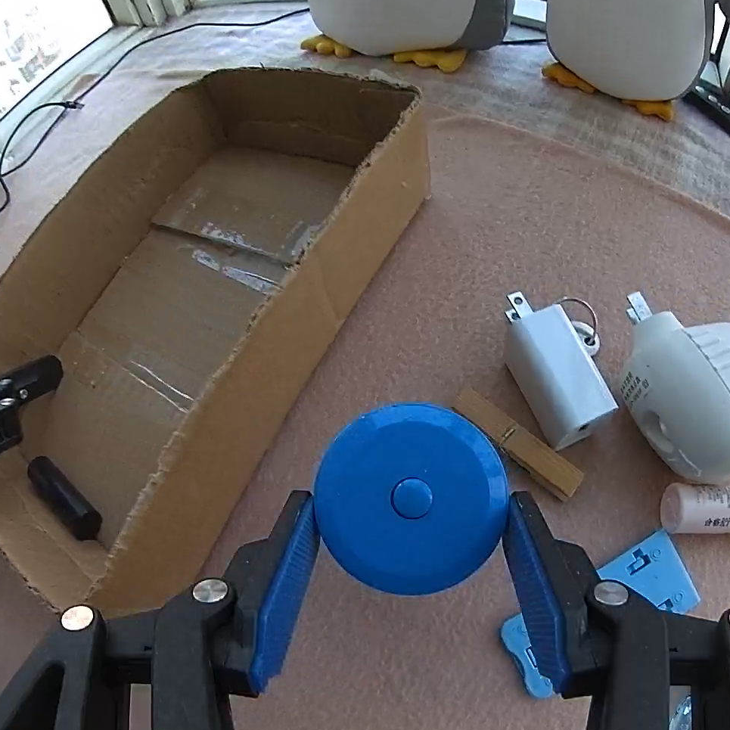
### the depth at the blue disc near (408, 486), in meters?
roughly 0.109 meters

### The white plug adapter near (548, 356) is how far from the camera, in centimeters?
roughly 16.3 centimeters

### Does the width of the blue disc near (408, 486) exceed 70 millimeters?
no

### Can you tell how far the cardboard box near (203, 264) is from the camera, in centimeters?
roughly 23.2 centimeters

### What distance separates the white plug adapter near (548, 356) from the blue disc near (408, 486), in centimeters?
roughly 8.1 centimeters

